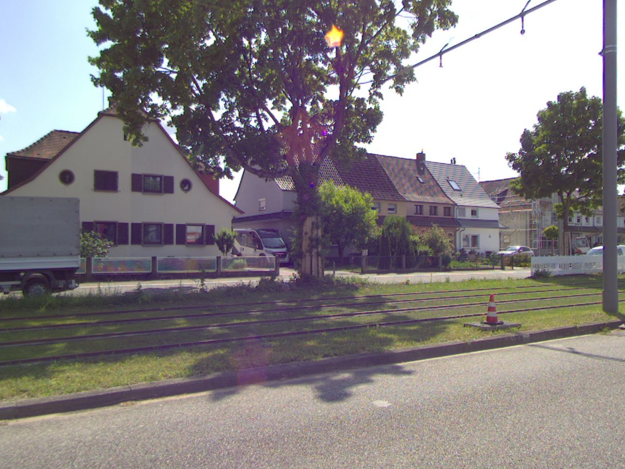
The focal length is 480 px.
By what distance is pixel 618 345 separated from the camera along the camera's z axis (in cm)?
756

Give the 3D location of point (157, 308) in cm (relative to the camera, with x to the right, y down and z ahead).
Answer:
(-365, 167, 1125)

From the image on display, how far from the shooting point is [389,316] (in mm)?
10131

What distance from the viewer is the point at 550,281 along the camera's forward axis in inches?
786

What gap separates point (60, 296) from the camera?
38.1ft

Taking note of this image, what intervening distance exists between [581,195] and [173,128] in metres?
22.7

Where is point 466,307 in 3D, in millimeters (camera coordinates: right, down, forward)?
(3748, 1701, 11929)

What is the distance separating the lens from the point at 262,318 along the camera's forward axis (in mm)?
9746

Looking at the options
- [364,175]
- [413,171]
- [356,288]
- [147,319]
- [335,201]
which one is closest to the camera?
[147,319]

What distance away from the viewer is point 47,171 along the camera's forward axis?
25.2 meters

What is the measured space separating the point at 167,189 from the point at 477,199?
110 ft

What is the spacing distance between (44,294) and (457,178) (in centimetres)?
4689

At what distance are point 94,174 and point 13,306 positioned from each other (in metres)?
17.0

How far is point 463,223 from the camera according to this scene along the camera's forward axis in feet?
159

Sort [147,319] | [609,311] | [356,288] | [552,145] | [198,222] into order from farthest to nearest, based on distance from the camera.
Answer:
[198,222] → [552,145] → [356,288] → [609,311] → [147,319]

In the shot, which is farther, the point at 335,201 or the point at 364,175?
the point at 364,175

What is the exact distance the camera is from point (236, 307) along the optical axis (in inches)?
441

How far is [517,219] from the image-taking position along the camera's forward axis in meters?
55.1

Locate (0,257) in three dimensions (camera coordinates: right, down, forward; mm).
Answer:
(-8139, 574, 12331)

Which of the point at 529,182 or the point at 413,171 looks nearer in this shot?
the point at 529,182

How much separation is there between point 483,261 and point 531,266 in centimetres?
1085

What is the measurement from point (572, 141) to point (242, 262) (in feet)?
62.0

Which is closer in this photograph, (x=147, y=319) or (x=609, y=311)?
(x=147, y=319)
